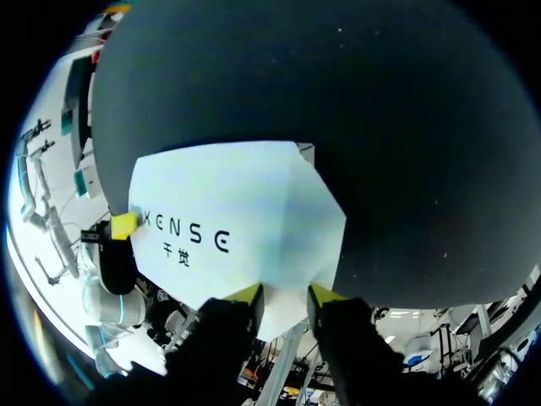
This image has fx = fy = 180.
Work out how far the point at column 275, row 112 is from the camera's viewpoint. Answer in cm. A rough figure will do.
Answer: 12cm
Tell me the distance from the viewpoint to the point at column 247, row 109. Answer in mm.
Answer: 126mm
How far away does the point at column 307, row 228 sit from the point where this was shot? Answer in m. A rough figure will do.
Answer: 0.10m
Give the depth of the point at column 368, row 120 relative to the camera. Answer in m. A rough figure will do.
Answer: 0.10m
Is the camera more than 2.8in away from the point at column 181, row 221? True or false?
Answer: True
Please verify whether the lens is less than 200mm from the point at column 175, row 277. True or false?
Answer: True
